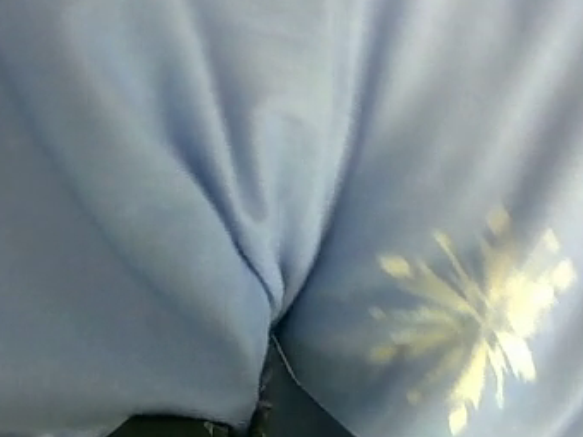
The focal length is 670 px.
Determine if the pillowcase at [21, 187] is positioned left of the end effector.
yep
